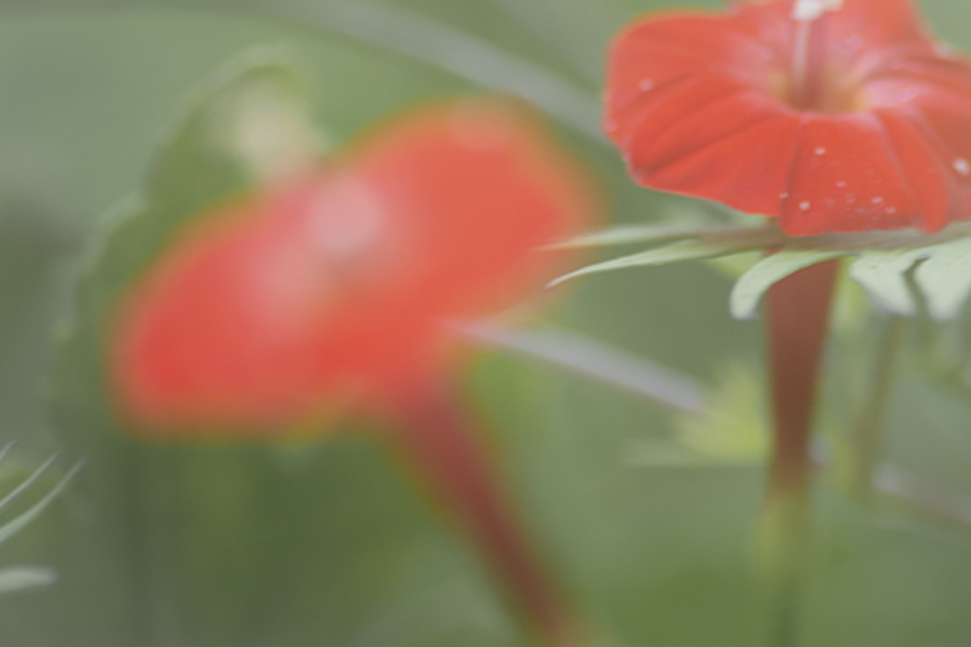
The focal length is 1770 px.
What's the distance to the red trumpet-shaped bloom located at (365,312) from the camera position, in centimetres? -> The depth is 8.6 centimetres.
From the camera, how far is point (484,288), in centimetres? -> Estimated at 8.4 centimetres.
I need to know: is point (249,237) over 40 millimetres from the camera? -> Yep.
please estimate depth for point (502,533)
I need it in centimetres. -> Approximately 8.6 centimetres.
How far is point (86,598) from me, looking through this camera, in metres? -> Roughly 0.081 metres.
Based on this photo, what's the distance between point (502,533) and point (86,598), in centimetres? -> 1.9 centimetres
